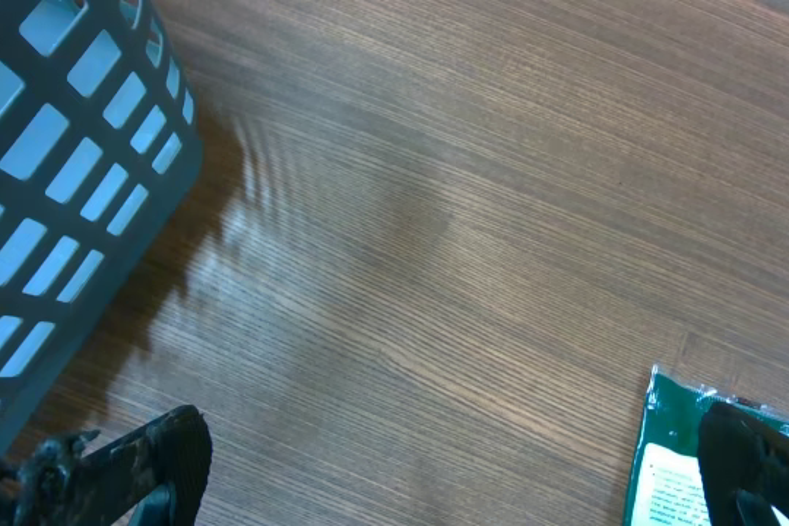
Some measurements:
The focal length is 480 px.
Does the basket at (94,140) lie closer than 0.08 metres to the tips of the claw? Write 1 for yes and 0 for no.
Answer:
0
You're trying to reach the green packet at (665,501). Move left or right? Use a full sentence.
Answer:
With the gripper as reference, the green packet at (665,501) sits to the right.
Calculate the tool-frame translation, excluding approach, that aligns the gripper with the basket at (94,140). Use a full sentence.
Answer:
In the tool frame, pointing the fingers straight at the basket at (94,140) calls for a shift of 143 millimetres left and 34 millimetres up.
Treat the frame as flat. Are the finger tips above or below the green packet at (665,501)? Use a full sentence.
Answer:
The finger tips appear above the green packet at (665,501) in the frame.
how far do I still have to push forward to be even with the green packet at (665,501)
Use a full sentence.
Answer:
Depth-wise, along the approach, the green packet at (665,501) lies in front of the fingers by 104 millimetres.
